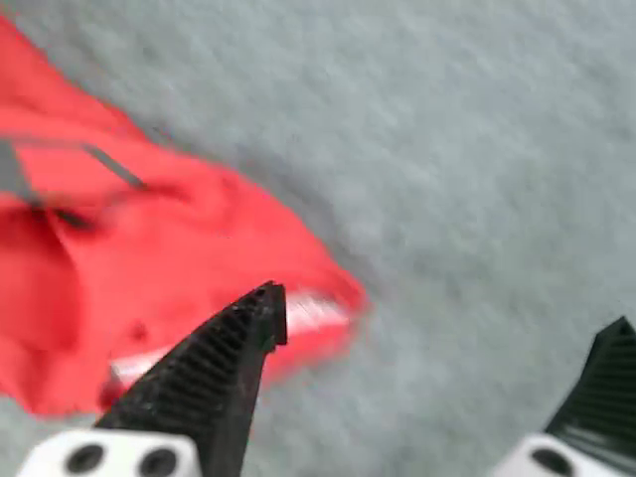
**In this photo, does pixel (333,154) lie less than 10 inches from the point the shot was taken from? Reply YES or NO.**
YES

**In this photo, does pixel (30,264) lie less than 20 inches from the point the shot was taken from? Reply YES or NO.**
YES

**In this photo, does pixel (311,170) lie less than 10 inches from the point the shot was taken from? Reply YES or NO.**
YES

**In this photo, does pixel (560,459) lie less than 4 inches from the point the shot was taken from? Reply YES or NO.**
YES

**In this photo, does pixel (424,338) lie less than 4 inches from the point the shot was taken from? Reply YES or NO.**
NO

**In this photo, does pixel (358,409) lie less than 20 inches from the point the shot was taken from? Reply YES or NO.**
YES

